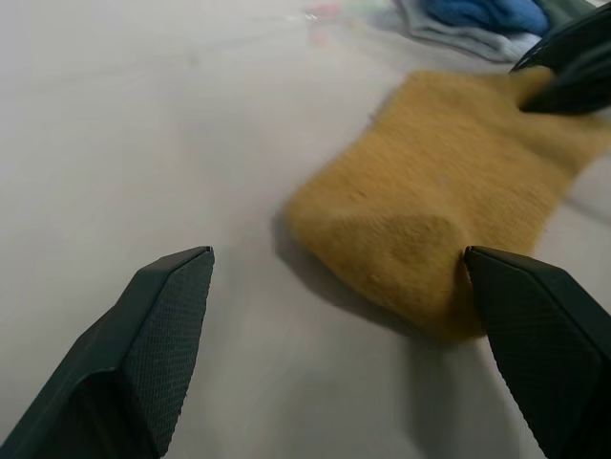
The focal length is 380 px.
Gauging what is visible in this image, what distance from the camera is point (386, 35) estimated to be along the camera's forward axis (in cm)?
26.1

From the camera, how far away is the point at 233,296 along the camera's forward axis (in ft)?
0.34

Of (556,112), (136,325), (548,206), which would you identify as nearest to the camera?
(136,325)

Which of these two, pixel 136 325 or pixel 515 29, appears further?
pixel 515 29

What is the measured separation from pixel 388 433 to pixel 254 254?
0.06m

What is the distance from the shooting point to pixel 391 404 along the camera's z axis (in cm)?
8.8

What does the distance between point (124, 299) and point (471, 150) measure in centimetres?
13.0

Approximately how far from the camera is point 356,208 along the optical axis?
0.11 metres

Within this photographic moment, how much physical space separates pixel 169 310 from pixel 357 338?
0.05 m

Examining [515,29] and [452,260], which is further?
[515,29]

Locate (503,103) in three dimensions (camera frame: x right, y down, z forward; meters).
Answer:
(0.089, -0.058, 0.168)

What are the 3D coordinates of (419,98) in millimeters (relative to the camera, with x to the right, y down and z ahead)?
(52, -61, 171)

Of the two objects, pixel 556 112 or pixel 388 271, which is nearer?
pixel 388 271

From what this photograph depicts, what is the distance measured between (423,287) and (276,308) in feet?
0.13

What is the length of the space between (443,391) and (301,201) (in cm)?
6.4

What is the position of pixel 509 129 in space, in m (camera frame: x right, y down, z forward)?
(0.084, -0.043, 0.155)

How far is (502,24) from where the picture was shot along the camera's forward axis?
8.93 inches

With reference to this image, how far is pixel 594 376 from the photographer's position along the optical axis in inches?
2.28

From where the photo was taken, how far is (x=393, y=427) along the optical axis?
0.09 meters

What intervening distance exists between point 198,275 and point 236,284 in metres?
0.02

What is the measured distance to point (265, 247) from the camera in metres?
0.12

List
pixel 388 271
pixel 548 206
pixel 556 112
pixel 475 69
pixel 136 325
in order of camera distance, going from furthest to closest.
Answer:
pixel 475 69 → pixel 556 112 → pixel 548 206 → pixel 388 271 → pixel 136 325

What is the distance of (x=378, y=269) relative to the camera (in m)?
0.10
